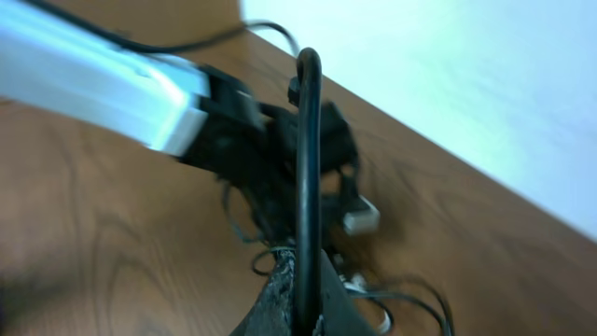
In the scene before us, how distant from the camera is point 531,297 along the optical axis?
0.385 m

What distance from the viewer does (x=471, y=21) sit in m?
0.447

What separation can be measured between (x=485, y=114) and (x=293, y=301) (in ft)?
1.760

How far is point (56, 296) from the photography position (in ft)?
1.339

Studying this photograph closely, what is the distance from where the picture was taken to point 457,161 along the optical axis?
1.805ft

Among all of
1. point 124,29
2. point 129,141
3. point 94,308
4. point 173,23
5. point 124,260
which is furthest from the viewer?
point 173,23

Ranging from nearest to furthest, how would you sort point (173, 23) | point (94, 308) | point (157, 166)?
point (94, 308) → point (157, 166) → point (173, 23)

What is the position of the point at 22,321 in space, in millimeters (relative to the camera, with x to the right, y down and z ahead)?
(-352, 200, 388)

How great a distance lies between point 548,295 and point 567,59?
302 mm

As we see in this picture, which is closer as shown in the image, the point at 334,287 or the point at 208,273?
the point at 334,287

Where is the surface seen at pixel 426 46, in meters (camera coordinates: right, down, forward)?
(0.226, -0.208, 0.519)

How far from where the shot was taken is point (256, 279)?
1.362 ft

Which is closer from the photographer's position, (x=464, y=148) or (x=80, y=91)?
(x=80, y=91)

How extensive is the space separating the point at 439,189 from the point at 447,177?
32 mm

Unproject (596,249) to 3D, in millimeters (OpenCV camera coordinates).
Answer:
(426, 118, 426)

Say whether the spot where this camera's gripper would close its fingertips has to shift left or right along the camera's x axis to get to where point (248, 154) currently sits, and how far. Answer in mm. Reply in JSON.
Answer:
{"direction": "left", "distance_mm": 37}

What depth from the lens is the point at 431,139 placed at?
59.3 cm

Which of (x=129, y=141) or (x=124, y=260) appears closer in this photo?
(x=124, y=260)

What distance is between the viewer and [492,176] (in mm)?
523

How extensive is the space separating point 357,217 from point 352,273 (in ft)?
0.380

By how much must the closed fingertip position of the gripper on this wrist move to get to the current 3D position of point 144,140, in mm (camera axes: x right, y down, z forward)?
(-103, -53, 110)

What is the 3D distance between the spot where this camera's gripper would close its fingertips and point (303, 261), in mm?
27

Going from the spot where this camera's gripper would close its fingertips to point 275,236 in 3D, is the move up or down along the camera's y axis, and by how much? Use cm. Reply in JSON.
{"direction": "down", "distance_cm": 3.9}

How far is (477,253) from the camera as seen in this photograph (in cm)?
42.9

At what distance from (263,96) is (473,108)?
434mm

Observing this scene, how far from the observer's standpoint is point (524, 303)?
14.94 inches

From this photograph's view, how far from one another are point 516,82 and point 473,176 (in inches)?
6.55
